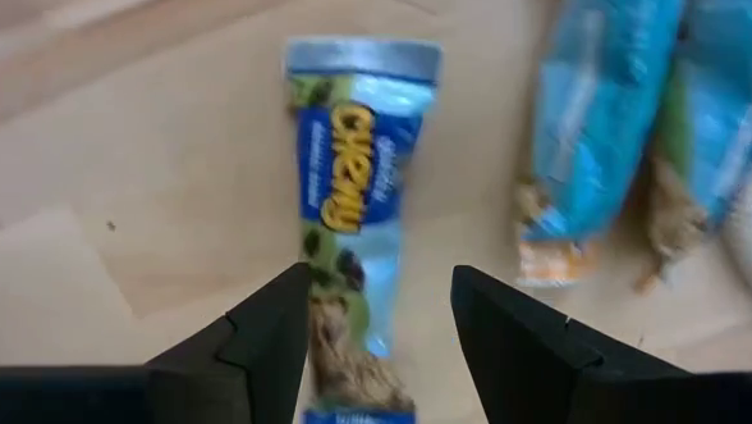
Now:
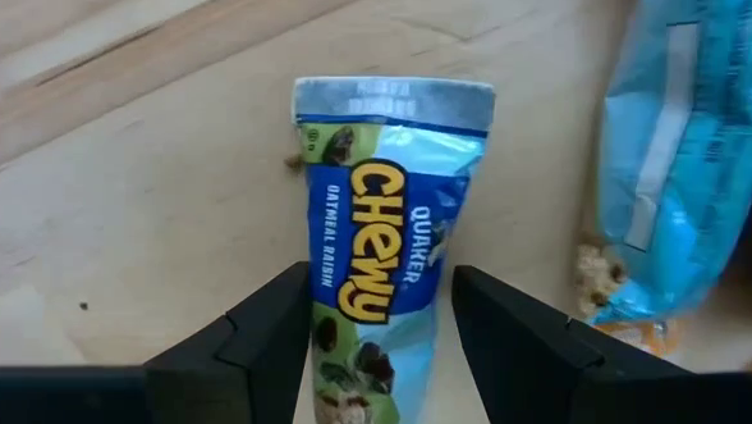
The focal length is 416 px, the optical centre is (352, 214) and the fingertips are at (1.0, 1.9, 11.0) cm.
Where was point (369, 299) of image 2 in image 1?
[345, 213]
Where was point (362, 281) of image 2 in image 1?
[340, 198]
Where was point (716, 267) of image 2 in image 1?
[615, 197]
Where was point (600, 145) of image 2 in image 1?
[535, 101]
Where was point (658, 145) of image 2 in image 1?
[573, 102]
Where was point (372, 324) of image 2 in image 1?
[348, 234]
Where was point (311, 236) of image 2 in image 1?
[299, 164]
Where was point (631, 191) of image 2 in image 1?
[553, 136]
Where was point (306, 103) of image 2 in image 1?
[295, 59]
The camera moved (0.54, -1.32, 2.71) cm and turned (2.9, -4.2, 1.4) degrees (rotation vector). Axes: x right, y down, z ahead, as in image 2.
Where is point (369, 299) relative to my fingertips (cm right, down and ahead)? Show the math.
Same point in image 1: (345, 213)
Lens distortion: small
Corrected for the turn = (345, 213) rotated by (-2.9, 4.2, -1.4) degrees = (376, 234)
Shift in y = 234 - 299 = -65 px
Pixels from centre = 234 - 214 = 20 px
Depth = (focal length * move down - pixels from centre * move ahead) / shift = (416 * (-1.32) - 20 * 2.71) / (-65) = (-549.12 - 54.2) / (-65) = -603.32 / (-65) = 9.3 cm
Right of the camera = (x - centre x) * depth / focal length = (369 - 352) * 9.3 / 416 = 0.4 cm
Down from the camera = (y - centre y) * depth / focal length = (299 - 214) * 9.3 / 416 = 1.9 cm
Offset = (right, down, depth) - fingertips = (0.4, 1.9, 9.3) - (1.0, 1.9, 11.0) = (-0.6, 0.0, -1.7) cm
Would closing now pinch that exact spot? yes
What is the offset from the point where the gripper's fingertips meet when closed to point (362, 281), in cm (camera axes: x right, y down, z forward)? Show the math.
Same point in image 1: (340, 198)
Lens distortion: small
Corrected for the turn = (340, 198) rotated by (-2.9, 4.2, -1.4) degrees = (370, 219)
Shift in y = 219 - 281 = -62 px
Pixels from centre = 219 - 214 = 5 px
Depth = (focal length * move down - pixels from centre * move ahead) / shift = (416 * (-1.32) - 5 * 2.71) / (-62) = (-549.12 - 13.55) / (-62) = -562.67 / (-62) = 9.1 cm
Right of the camera = (x - centre x) * depth / focal length = (362 - 352) * 9.1 / 416 = 0.2 cm
Down from the camera = (y - centre y) * depth / focal length = (281 - 214) * 9.1 / 416 = 1.5 cm
Offset = (right, down, depth) - fingertips = (0.2, 1.5, 9.1) - (1.0, 1.9, 11.0) = (-0.8, -0.4, -1.9) cm
Would closing now pinch that exact spot? maybe
